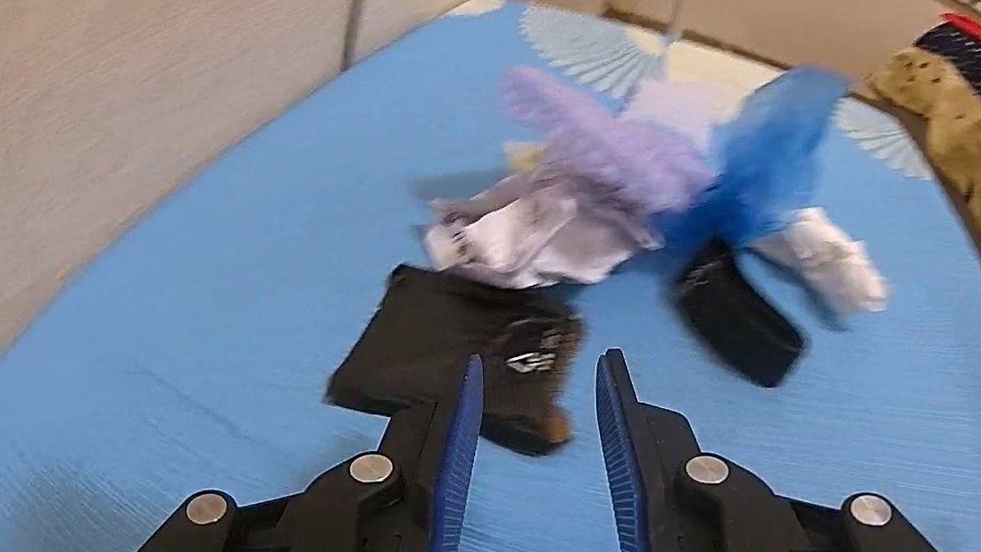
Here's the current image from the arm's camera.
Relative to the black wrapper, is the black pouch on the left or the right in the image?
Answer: right
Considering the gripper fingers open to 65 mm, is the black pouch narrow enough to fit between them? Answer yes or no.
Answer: yes
